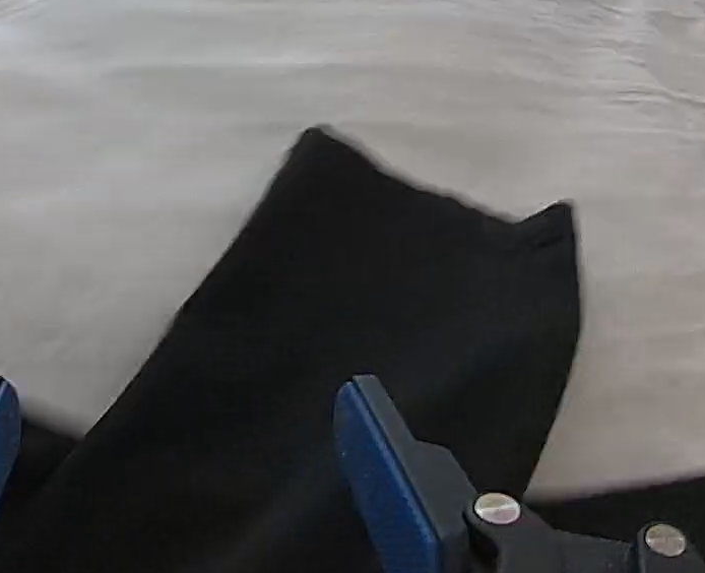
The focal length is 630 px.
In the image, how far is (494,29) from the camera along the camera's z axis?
45.0 cm

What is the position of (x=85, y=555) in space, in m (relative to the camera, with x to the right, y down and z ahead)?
(-0.067, 0.075, 0.148)

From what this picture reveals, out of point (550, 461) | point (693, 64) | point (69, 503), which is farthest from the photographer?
point (693, 64)

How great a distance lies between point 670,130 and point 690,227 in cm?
10.5

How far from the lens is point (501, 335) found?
0.217 m

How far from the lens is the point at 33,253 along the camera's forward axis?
24.0 centimetres

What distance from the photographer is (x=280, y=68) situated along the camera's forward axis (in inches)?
14.34

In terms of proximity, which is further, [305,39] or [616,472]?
[305,39]

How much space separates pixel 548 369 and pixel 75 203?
212 mm

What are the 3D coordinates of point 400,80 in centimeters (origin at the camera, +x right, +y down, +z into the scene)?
(3.5, -12.8, 38.3)

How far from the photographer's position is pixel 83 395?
0.695 feet

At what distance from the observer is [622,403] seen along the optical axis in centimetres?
28.0

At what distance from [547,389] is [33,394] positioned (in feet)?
0.603

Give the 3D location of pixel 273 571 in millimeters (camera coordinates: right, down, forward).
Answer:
(-17, 77, 156)

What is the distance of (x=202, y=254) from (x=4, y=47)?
21.4 cm

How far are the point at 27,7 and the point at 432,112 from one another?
28.3 centimetres

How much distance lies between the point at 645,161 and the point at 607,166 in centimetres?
4.2

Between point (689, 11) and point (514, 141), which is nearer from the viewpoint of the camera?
point (514, 141)

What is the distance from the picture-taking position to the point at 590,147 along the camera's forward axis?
387mm

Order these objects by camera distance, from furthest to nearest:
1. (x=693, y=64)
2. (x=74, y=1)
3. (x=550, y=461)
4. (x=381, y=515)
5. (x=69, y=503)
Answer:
(x=693, y=64) → (x=74, y=1) → (x=550, y=461) → (x=69, y=503) → (x=381, y=515)

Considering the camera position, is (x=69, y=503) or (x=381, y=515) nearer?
(x=381, y=515)

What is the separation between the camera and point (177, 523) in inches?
6.32

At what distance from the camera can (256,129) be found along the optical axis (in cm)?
32.1
